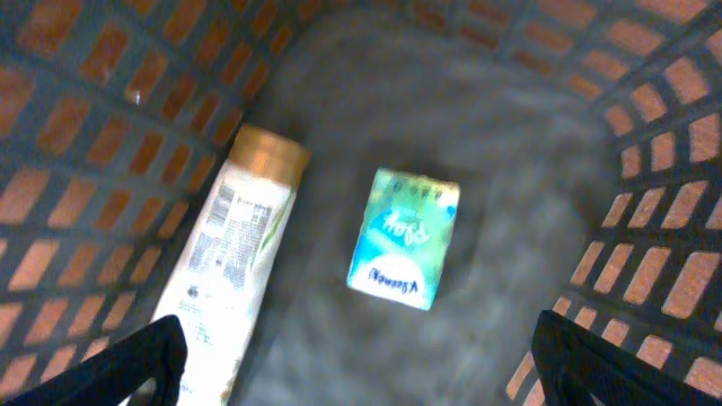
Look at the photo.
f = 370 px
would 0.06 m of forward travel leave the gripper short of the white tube yes
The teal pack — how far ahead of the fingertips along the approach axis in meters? 0.116 m
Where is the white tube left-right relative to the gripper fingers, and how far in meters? 0.081 m left
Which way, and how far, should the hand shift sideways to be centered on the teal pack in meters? 0.024 m right
